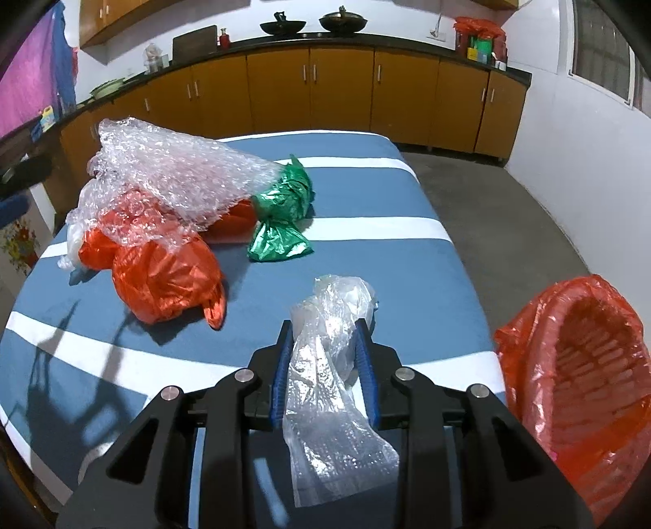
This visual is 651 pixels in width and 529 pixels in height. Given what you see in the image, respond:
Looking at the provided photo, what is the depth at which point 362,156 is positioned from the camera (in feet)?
1.04

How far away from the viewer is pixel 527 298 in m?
0.75

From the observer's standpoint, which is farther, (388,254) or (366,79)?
(366,79)

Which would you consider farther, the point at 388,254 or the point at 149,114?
the point at 149,114

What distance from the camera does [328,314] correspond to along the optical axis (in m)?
0.12

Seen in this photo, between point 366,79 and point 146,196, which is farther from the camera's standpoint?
point 366,79

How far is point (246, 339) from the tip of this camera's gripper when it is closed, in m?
0.05

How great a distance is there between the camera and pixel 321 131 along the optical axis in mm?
390

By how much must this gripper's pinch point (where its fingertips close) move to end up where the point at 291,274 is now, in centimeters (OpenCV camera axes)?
(-2.6, -3.0, 4.3)

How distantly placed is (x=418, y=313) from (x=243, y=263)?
0.13m

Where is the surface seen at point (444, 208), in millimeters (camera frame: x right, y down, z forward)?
(581, -282, 1120)

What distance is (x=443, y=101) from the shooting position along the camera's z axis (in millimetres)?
1241

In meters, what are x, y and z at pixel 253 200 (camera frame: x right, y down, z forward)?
(-0.057, -0.050, 0.185)

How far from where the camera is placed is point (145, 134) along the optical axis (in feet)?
0.48

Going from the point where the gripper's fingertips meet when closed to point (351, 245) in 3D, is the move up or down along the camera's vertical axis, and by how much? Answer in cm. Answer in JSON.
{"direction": "up", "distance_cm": 5.1}

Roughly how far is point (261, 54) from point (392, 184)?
1.46 meters

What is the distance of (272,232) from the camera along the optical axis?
0.614 feet

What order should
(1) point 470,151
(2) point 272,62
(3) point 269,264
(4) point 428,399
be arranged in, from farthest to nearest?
(1) point 470,151
(2) point 272,62
(3) point 269,264
(4) point 428,399

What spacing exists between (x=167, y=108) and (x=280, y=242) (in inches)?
70.85

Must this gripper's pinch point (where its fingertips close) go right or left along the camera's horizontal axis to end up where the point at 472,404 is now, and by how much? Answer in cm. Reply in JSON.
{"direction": "right", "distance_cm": 4.3}

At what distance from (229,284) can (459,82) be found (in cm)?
178.0

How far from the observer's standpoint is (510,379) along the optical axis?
12.8cm

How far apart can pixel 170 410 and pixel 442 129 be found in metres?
1.85

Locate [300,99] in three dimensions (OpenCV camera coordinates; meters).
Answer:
(-0.156, -1.005, 1.283)

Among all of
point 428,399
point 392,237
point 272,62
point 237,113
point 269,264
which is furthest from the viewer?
point 237,113

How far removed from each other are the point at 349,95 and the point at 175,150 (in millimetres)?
1483

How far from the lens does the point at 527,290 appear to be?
77.1cm
